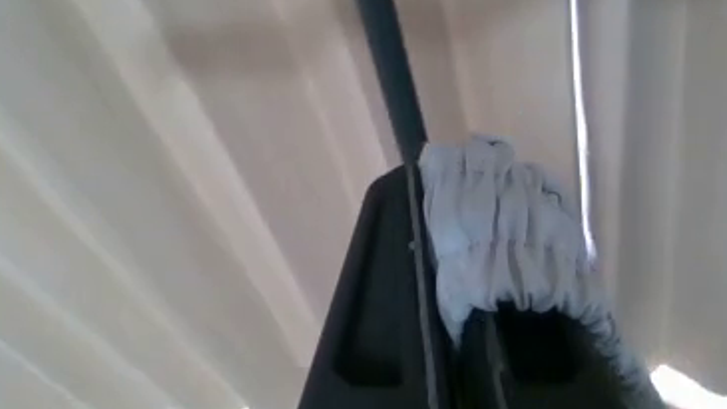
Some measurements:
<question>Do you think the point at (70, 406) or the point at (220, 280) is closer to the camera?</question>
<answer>The point at (220, 280) is closest.</answer>
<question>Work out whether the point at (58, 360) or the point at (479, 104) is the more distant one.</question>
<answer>Probably the point at (58, 360).</answer>
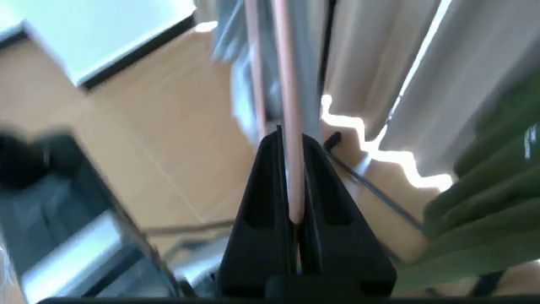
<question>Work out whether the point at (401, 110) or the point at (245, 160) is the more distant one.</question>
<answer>Probably the point at (245, 160).</answer>
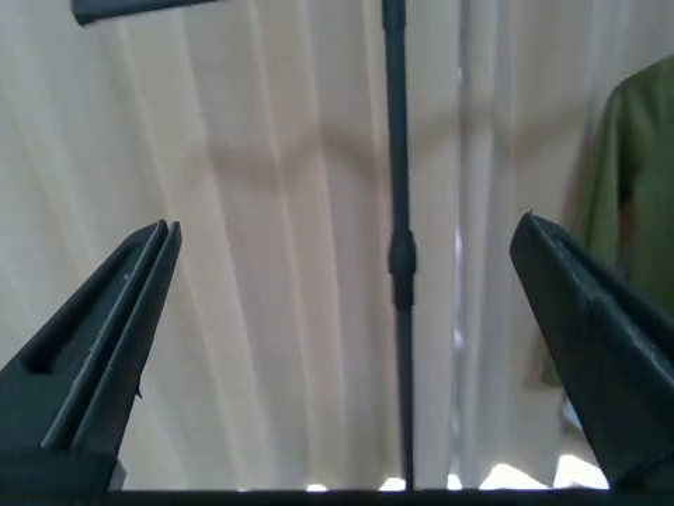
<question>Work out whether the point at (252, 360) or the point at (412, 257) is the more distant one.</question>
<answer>Probably the point at (252, 360).</answer>
